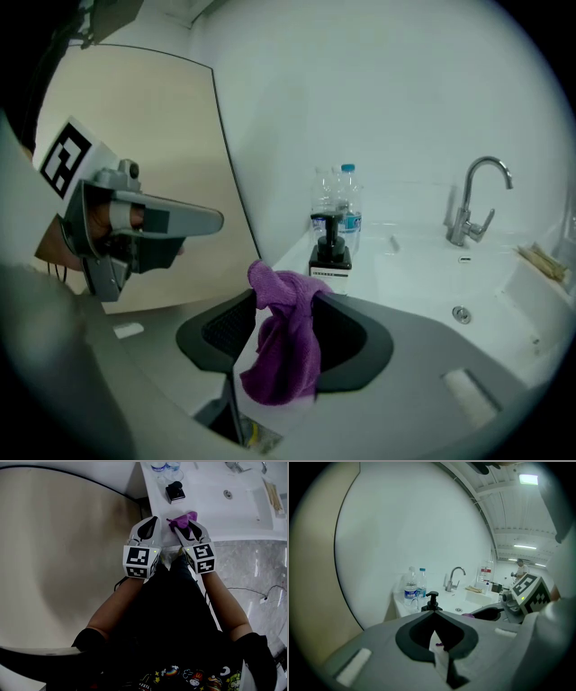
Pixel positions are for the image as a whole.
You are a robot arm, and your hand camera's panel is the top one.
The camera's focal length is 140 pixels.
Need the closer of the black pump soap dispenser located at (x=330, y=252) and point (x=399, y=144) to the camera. black pump soap dispenser located at (x=330, y=252)
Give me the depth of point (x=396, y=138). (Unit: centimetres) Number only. 30.3
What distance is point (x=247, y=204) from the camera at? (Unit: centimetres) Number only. 64.3
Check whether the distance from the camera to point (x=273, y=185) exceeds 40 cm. yes
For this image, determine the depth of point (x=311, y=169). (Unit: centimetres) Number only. 45.8
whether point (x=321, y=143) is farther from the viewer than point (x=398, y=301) yes
